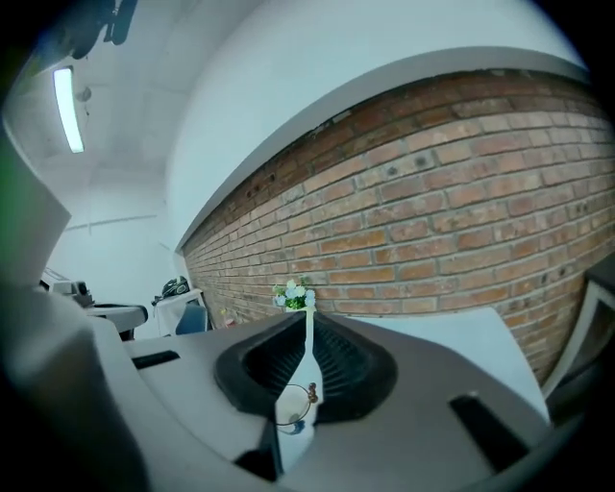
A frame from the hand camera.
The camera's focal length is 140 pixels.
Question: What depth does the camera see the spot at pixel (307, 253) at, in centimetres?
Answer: approximately 56.2 cm

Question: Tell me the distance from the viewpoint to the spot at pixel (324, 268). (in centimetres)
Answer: approximately 53.3 cm

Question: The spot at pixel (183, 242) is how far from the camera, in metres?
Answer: approximately 1.591 m

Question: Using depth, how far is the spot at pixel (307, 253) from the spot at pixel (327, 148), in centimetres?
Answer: approximately 38.7 cm

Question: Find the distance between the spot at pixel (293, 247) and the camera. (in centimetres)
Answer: approximately 59.9 cm

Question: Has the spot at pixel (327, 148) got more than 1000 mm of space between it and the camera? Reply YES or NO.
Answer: NO

